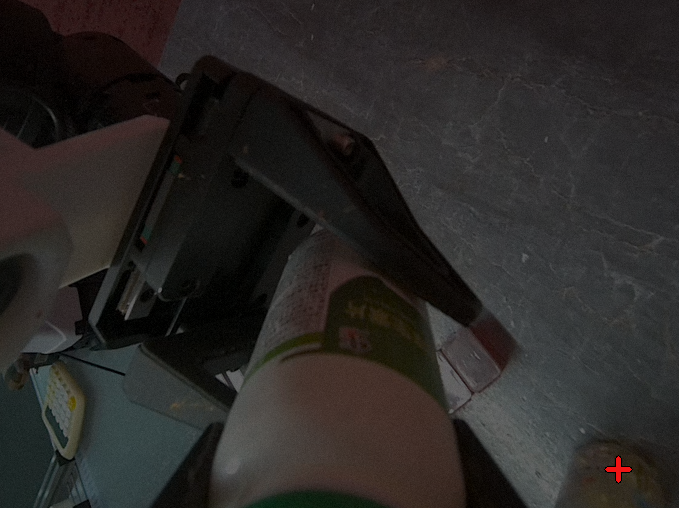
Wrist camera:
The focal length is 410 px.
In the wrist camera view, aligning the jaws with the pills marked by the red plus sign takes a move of 17.0 cm right and 14.1 cm down.
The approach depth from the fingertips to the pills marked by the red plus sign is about 8.5 cm.
